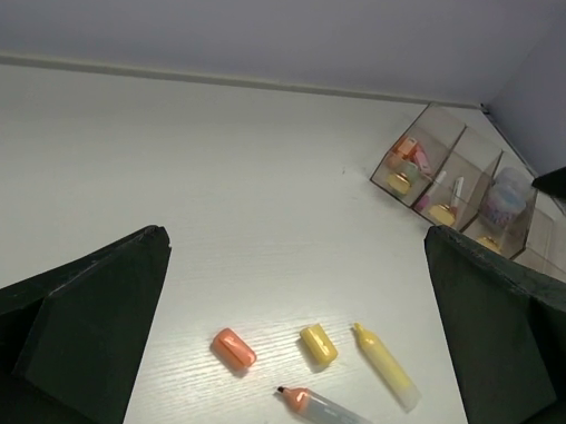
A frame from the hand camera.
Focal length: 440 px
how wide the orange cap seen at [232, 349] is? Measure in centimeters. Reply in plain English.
The orange cap seen at [232, 349] is approximately 2.5 cm in width.

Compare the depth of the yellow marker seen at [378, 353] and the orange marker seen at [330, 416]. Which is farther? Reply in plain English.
Looking at the yellow marker seen at [378, 353] and the orange marker seen at [330, 416], the one further back is the yellow marker.

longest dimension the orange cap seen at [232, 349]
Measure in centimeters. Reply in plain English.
The maximum extent of the orange cap seen at [232, 349] is roughly 4.3 cm.

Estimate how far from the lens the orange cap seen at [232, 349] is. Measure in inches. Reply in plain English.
In camera coordinates, the orange cap seen at [232, 349] has a depth of 16.3 in.

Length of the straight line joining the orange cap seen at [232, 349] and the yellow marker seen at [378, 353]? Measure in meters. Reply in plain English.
The 3D distance between the orange cap seen at [232, 349] and the yellow marker seen at [378, 353] comes to 0.161 m.

